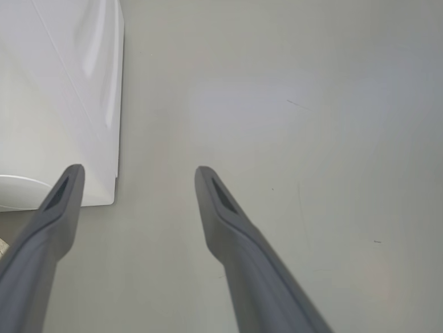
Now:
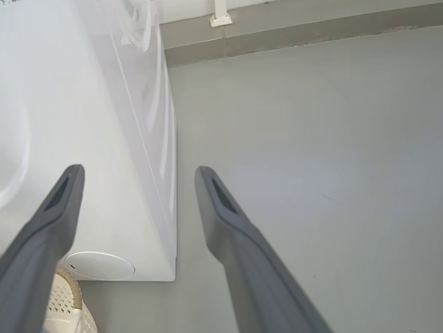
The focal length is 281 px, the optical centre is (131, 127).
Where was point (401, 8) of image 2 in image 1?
out of view
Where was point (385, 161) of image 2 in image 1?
[360, 58]
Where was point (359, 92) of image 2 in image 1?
out of view
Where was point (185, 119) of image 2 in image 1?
[135, 21]
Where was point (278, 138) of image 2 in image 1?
[242, 38]
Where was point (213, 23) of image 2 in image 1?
out of view
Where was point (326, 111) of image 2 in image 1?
[297, 6]
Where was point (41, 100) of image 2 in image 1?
out of view
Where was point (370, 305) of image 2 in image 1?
[337, 215]
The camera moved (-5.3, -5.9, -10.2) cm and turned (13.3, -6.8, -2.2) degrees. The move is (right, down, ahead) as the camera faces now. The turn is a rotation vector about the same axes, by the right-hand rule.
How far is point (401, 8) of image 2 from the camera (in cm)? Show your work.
Same point in image 1: out of view, so can't triangulate
Depth ~ 73.7 cm
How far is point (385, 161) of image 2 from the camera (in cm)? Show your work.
Same point in image 1: (360, 58)
Lens distortion: too large to triangulate
Depth ~ 49.5 cm
